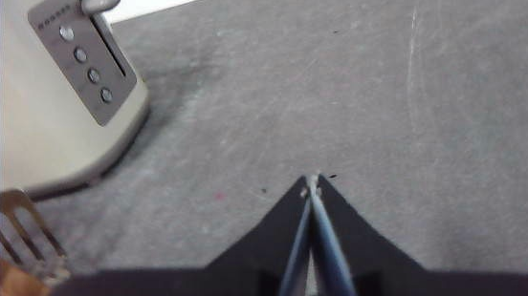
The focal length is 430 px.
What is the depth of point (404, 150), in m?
0.31
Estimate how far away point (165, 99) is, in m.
0.49
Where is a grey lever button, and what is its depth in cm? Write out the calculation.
Position in the image: (101, 1)
Edges: (83, 6), (119, 0)
Apparent span = √((119 − 83)² + (6 − 0)²) = 36 px
Real span ≈ 3.1 cm
Depth = focal length × real span / apparent span = 430 × 3.1 / 36 = 37.0 cm
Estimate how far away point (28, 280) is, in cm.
26.8
